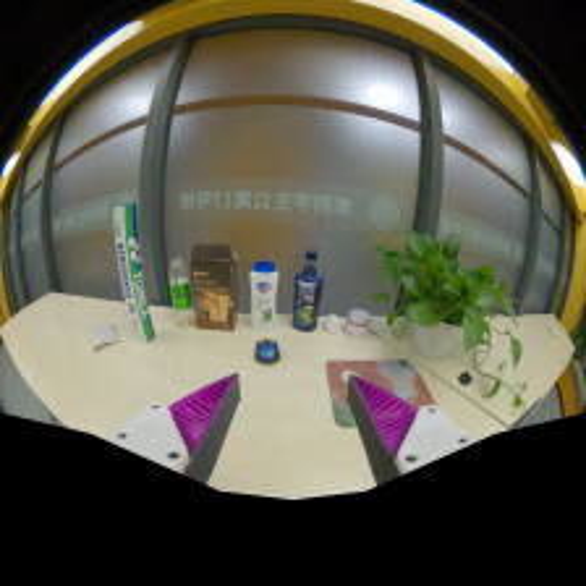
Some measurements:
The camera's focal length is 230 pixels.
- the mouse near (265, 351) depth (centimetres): 53.7
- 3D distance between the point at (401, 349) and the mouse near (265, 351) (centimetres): 40.6
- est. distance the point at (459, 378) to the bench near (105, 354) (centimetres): 100.8
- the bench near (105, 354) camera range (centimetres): 46.6
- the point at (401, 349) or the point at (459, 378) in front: point at (459, 378)
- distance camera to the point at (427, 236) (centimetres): 58.3
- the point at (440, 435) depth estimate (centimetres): 6.7
